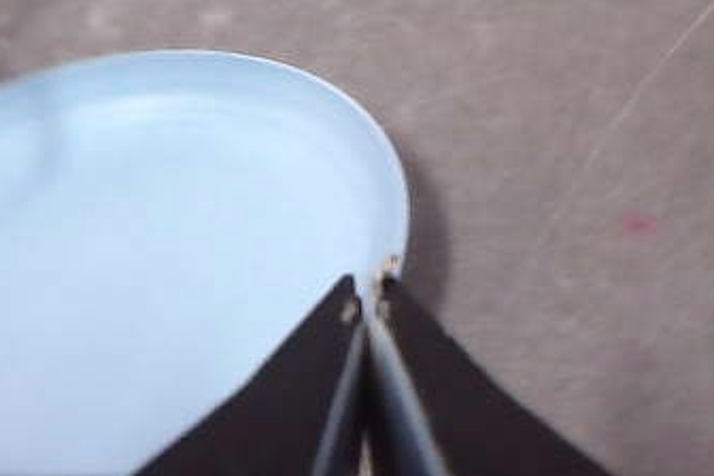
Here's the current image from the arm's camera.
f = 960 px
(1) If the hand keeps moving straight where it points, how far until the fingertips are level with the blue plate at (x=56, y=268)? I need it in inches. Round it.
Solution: roughly 6 in
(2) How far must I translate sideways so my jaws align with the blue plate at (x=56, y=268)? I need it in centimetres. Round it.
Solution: 10 cm left
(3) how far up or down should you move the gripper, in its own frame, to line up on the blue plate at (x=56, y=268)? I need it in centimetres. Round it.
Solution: 9 cm down
